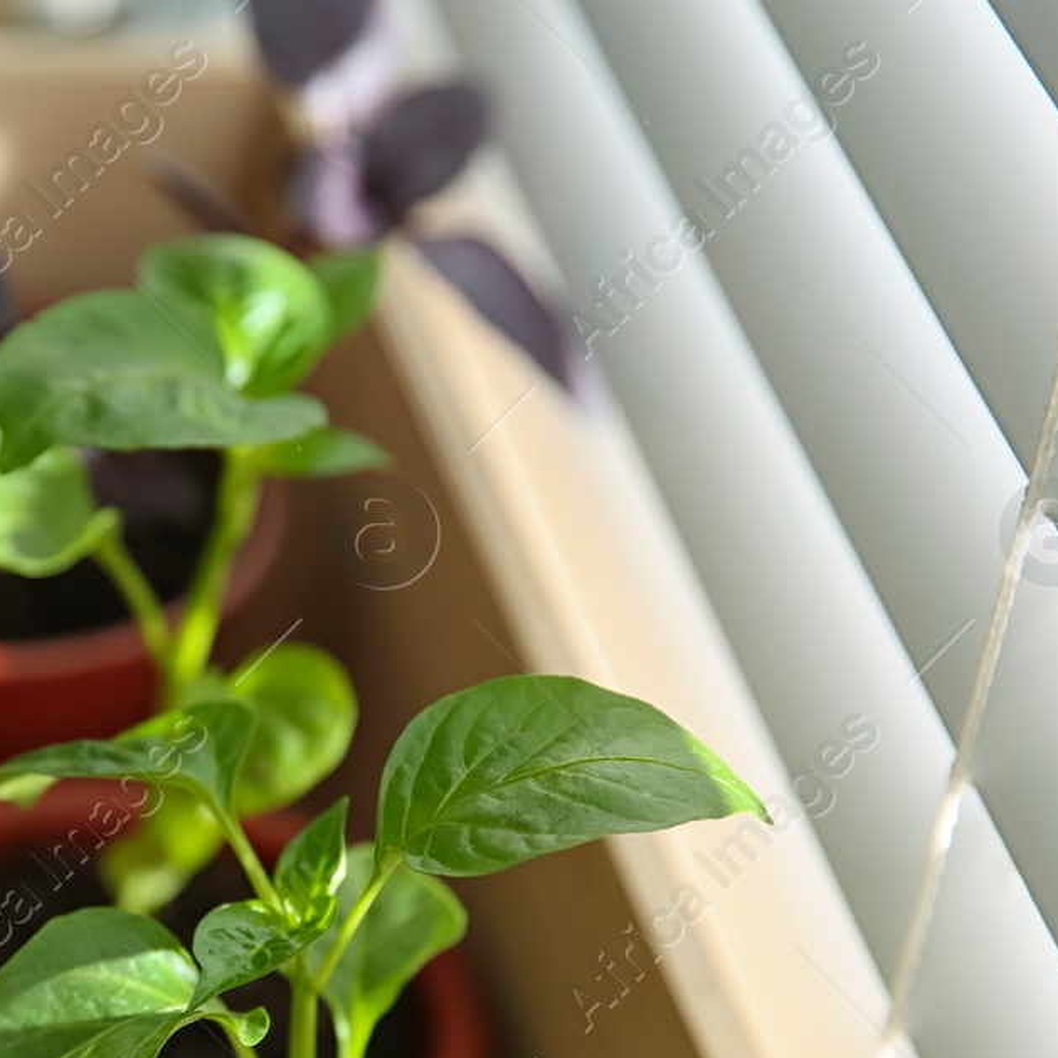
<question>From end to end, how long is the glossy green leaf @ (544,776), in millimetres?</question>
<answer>around 40 millimetres</answer>
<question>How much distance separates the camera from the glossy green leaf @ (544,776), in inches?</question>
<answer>around 16.6 inches</answer>
